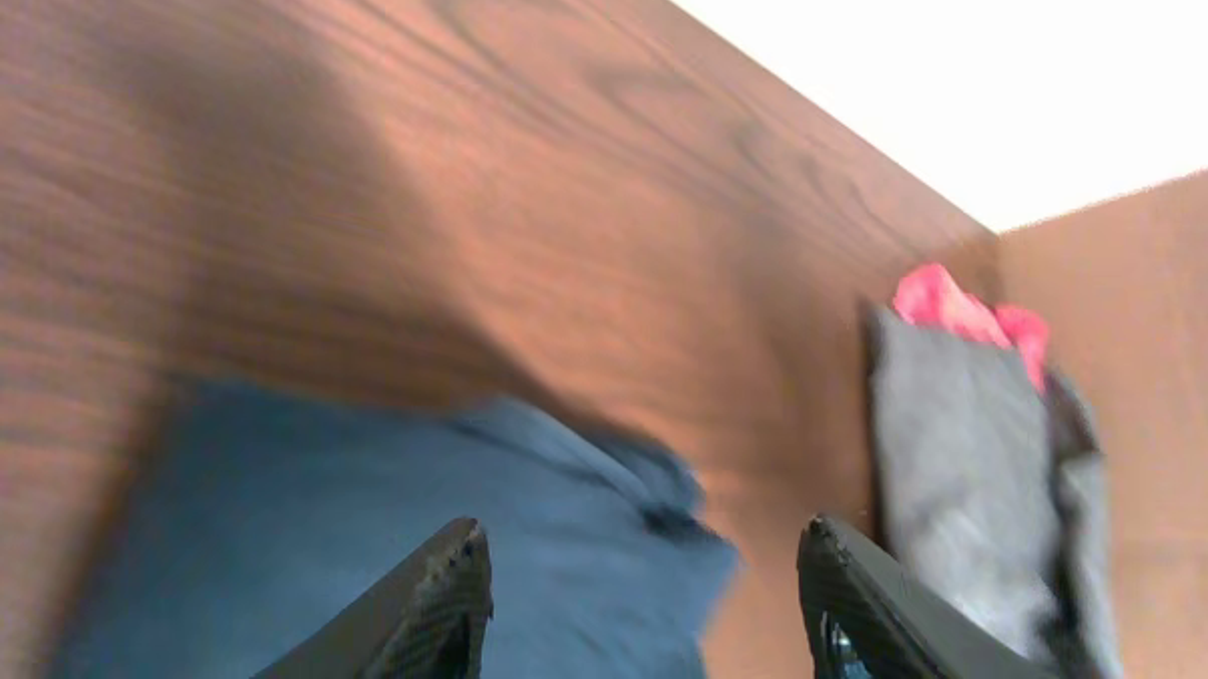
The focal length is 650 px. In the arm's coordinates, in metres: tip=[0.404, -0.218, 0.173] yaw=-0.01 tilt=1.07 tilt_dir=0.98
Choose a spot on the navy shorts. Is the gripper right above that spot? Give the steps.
Navy shorts: pixel (384, 541)
Going straight down, the gripper lands at: (259, 554)
Error right in the picture ≈ 0.041 m
Error up in the picture ≈ 0.005 m
Picture right, in the arm's axes = (cos(yaw), sin(yaw)) = (cos(-0.01), sin(-0.01)) = (1.000, -0.010)
Picture up, in the arm's axes = (-sin(yaw), cos(yaw)) = (0.010, 1.000)
Move = error right · picture right + error up · picture up = 0.041 · (1.000, -0.010) + 0.005 · (0.010, 1.000) = (0.041, 0.005) m
Goal = tip + move = (0.404, -0.218) + (0.041, 0.005) = (0.445, -0.213) m
Distance to move = √(0.041² + 0.005²) = 0.041 m
Lined up (within 0.02 m)? 0.041 ≥ 0.02, so no
